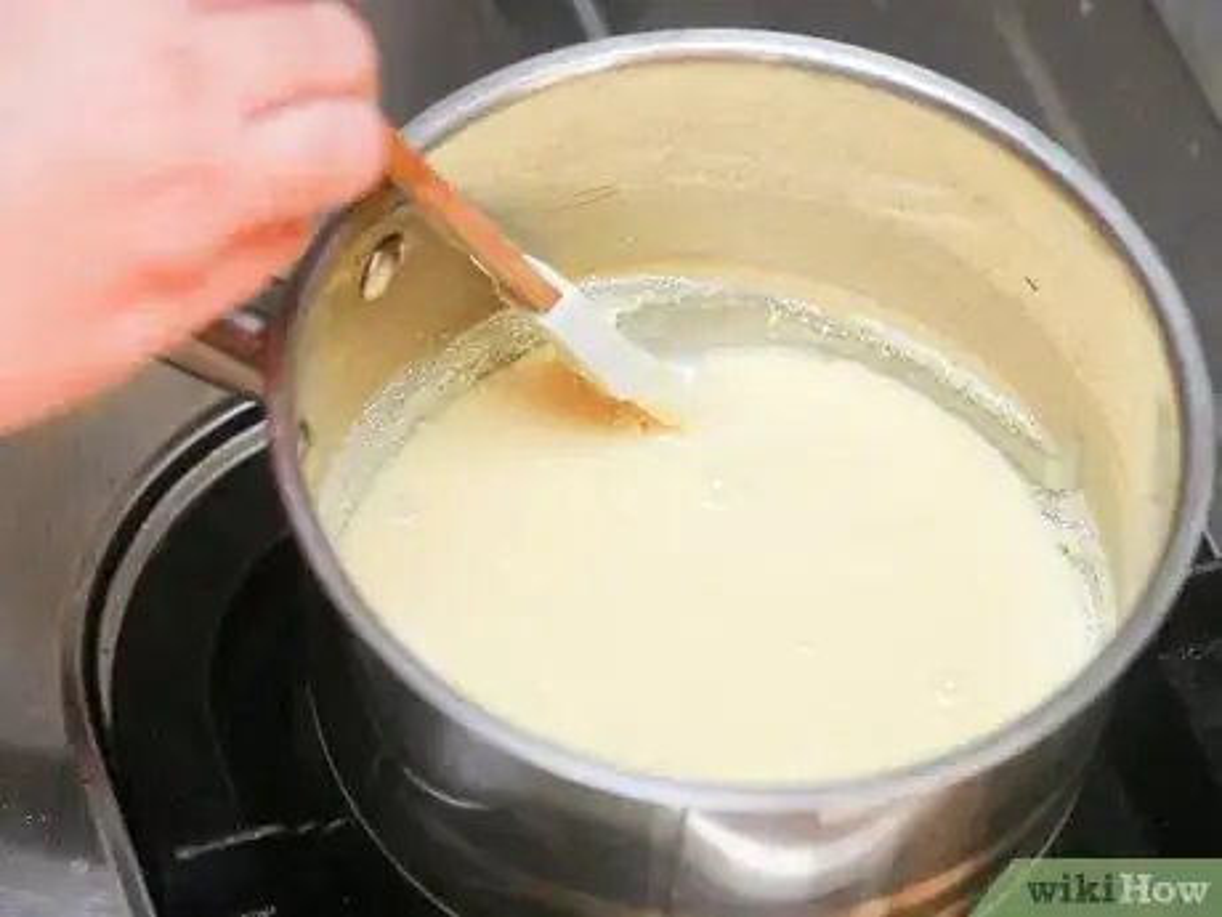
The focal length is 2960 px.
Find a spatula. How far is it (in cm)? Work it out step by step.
Pixel: (543, 293)
Opposite edges: (386, 139), (681, 421)
Size in the image = √((681 − 386)² + (421 − 139)²) = 408 px
Real size ≈ 8.5 cm
Depth = focal length × real size / size in the image = 2960 × 8.5 / 408 = 61.7 cm
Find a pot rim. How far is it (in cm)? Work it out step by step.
Pixel: (883, 78)
Opposite edges: (269, 397), (1210, 437)
Size in the image = √((1210 − 269)² + (437 − 397)²) = 942 px
Real size ≈ 18.1 cm
Depth = focal length × real size / size in the image = 2960 × 18.1 / 942 = 56.9 cm
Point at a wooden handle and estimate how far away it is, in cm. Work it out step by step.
Pixel: (466, 224)
Opposite edges: (386, 142), (551, 306)
Size in the image = √((551 − 386)² + (306 − 142)²) = 233 px
Real size ≈ 4.6 cm
Depth = focal length × real size / size in the image = 2960 × 4.6 / 233 = 58.4 cm
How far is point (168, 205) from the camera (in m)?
0.53
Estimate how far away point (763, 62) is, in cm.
61.8
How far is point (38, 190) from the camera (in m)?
0.52
